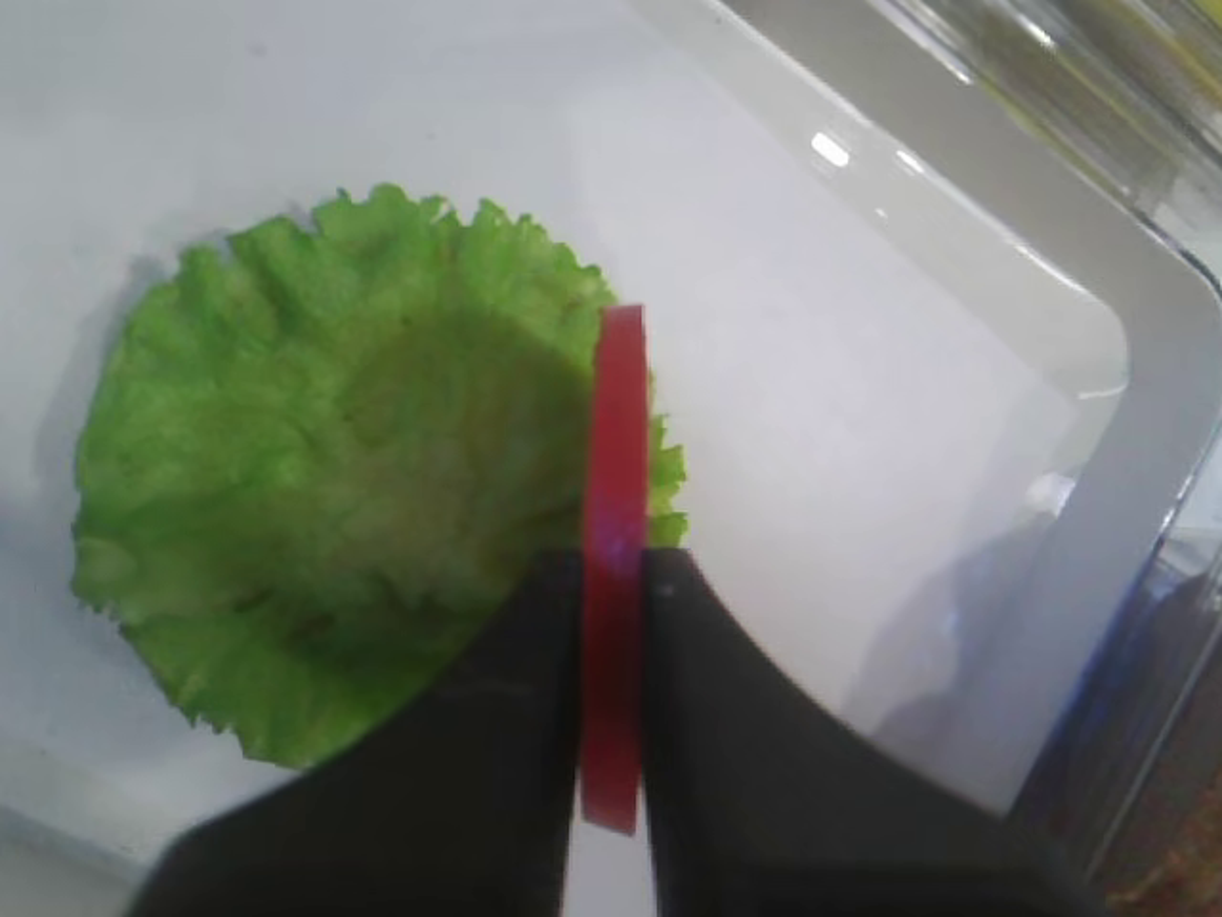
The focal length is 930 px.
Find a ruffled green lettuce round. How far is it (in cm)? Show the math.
Pixel: (333, 447)
Opposite edges: (128, 638), (547, 239)
Apparent size = √((547 - 128)² + (638 - 239)²) = 579 px
Physical size ≈ 10.7 cm
Distance = focal length · physical size / apparent size = 930 · 10.7 / 579 = 17.2 cm
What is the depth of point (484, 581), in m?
0.189
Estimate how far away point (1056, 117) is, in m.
0.216
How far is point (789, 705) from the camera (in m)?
0.080
